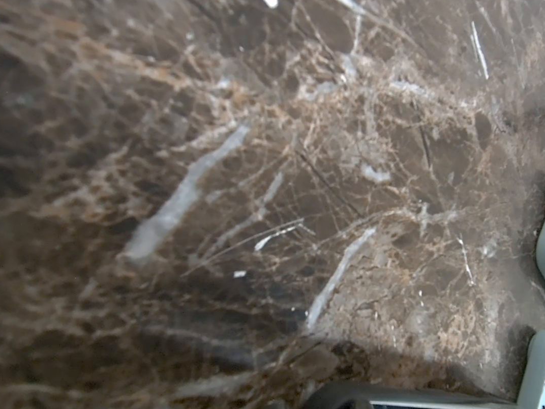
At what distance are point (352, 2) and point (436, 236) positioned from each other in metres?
0.09

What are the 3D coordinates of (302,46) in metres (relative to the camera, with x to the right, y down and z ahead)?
(0.010, -0.045, 0.106)

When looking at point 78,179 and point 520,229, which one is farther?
point 520,229

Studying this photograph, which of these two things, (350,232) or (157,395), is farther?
(350,232)

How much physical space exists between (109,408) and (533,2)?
0.896ft

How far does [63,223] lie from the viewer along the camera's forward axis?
75mm

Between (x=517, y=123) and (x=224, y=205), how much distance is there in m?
0.18

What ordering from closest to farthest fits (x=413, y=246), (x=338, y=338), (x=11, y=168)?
(x=11, y=168) < (x=338, y=338) < (x=413, y=246)

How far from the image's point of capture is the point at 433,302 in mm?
135

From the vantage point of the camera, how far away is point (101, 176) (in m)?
0.08

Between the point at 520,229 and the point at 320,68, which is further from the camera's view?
the point at 520,229

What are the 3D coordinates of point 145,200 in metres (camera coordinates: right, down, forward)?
(-0.028, -0.001, 0.083)

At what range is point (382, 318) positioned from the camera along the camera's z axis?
120mm

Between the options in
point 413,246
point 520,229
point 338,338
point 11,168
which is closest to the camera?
point 11,168

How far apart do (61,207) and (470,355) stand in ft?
0.55

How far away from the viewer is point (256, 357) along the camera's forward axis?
0.309 feet

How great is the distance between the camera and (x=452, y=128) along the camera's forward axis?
5.74 inches

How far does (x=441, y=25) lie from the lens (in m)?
0.14

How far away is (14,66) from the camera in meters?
0.07

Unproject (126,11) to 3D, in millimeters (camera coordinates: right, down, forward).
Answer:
(-31, -39, 83)

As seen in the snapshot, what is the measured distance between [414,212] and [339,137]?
4.5cm

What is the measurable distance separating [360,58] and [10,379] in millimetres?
122

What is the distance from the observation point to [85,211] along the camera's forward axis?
0.253 feet
